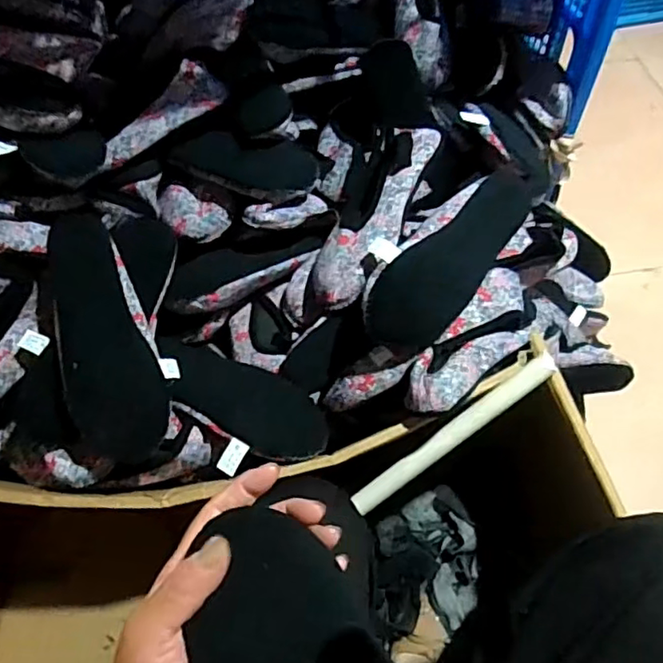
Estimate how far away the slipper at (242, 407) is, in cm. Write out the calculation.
Edge pixels: (157, 345), (328, 440)
Physical size across the line of sight ≈ 25.7 cm
Size in pixels = √((328 - 157)² + (440 - 345)²) = 196 px
Focal length ≈ 600 px
Depth = focal length · physical size / size in pixels = 600 · 25.7 / 196 = 78.7 cm
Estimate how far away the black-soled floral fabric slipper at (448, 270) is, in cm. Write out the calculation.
Edge pixels: (372, 339), (527, 185)
Physical size across the line of sight ≈ 24.2 cm
Size in pixels = √((527 - 372)² + (339 - 185)²) = 218 px
Depth = focal length · physical size / size in pixels = 600 · 24.2 / 218 = 66.6 cm
